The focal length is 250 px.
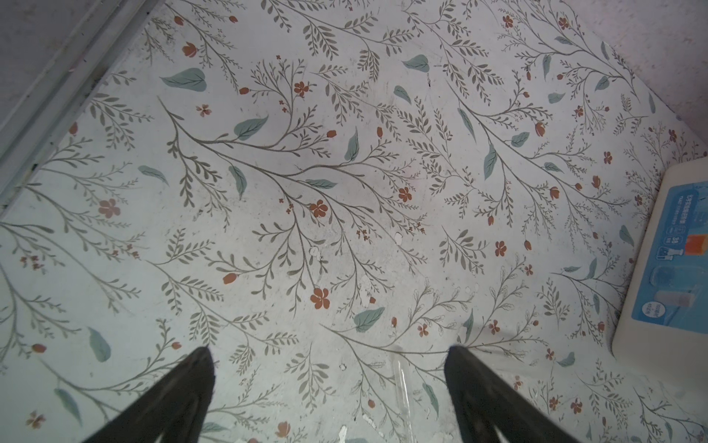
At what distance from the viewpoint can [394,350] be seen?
0.780 ft

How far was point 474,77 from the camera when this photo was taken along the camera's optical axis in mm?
283

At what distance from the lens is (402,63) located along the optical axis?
26.1cm

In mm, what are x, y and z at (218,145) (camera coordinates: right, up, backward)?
(-98, 59, -212)

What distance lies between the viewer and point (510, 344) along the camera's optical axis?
0.887 ft

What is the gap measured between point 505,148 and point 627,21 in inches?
11.08

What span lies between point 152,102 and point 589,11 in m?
0.543

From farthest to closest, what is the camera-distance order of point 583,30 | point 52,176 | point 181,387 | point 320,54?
point 583,30 > point 320,54 > point 52,176 > point 181,387

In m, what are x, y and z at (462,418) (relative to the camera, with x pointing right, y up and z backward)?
(0.044, -0.063, -0.084)

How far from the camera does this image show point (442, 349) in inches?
9.85

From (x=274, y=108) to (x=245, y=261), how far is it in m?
0.130

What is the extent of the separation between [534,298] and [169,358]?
0.369 meters

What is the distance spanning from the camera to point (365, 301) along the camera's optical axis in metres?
0.234

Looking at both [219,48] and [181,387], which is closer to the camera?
[181,387]

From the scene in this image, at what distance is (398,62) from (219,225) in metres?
0.234

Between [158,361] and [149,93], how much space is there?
20.0 cm

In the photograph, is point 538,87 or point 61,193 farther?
point 538,87

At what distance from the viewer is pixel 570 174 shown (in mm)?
309

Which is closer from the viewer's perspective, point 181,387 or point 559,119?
point 181,387

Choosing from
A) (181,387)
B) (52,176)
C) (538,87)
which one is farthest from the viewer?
(538,87)

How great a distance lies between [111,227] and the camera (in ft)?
0.622

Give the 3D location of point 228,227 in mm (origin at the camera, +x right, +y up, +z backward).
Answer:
(-88, -7, -210)

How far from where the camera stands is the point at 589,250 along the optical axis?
30.8 cm
